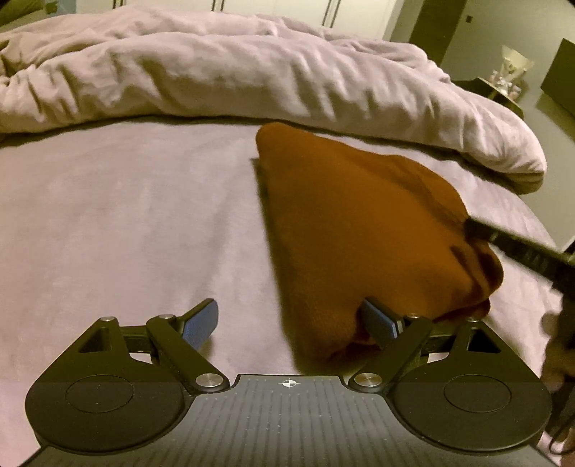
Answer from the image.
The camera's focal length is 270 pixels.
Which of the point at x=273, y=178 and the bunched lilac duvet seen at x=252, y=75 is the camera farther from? The bunched lilac duvet seen at x=252, y=75 is deeper.
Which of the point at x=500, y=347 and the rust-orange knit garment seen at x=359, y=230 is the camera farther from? The rust-orange knit garment seen at x=359, y=230 is deeper.
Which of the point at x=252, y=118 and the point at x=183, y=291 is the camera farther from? The point at x=252, y=118 is deeper.
